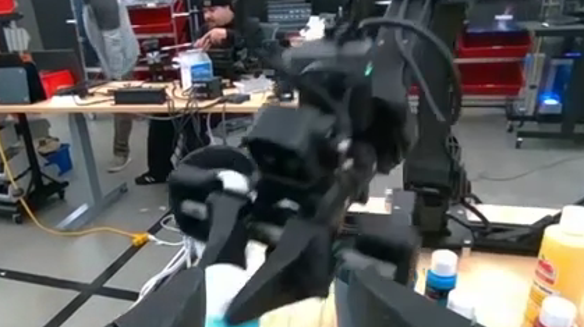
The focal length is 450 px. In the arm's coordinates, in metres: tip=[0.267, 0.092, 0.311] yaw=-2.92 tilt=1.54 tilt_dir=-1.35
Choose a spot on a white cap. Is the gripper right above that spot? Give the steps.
White cap: at (559, 310)
Spot straight below the gripper: below the picture
Offset right in the picture ≈ 0.278 m
Offset up in the picture ≈ 0.265 m
Picture right, in the arm's axes = (cos(yaw), sin(yaw)) = (cos(-2.92), sin(-2.92)) = (-0.976, -0.220)
Picture up, in the arm's axes = (-sin(yaw), cos(yaw)) = (0.220, -0.976)
Move = offset right · picture right + offset up · picture up = 0.278 · (-0.976, -0.220) + 0.265 · (0.220, -0.976) = (-0.213, -0.320) m
Target = tip + move = (0.267, 0.092) + (-0.213, -0.320) = (0.054, -0.228) m
Length of the move = √((-0.213)² + (-0.320)²) = 0.384 m
Lined up (within 0.02 m)? 0.384 ≥ 0.02, so no
